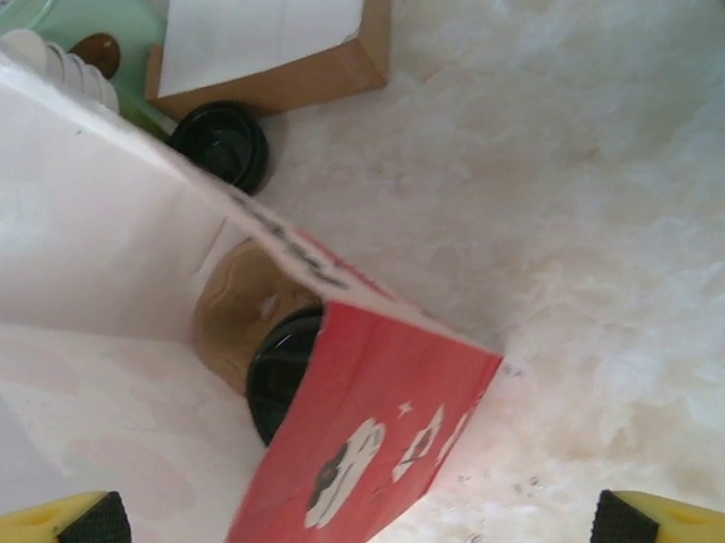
Q: If you spun the picture half a turn, which of the brown pulp cup carrier at <248, 295> or the black lid at <219, 137> would sit higher in the frame?
(1) the brown pulp cup carrier
(2) the black lid
A: (1) the brown pulp cup carrier
Q: For the black lid at <219, 137> to stay on its side of the gripper but get farther away, must it move left or right in the camera's view?
(1) left
(2) right
A: (1) left
Q: If you index the photo as a matrix with rows counted from the top, does the brown pulp cup carrier at <248, 295> sit in a later row than the black lid at <219, 137>?
(1) yes
(2) no
A: (1) yes
Q: Is the gripper's horizontal pixel coordinate smaller or larger than the black lid at <219, 137>'s, when x is measured from the left edge of the camera image?
(1) smaller
(2) larger
A: (2) larger
